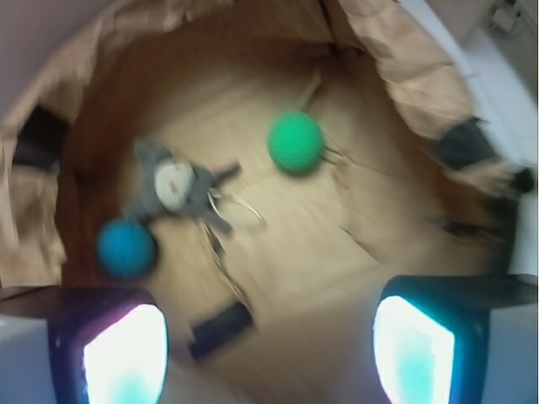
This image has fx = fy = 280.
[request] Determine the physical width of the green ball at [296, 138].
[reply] About 39 millimetres.
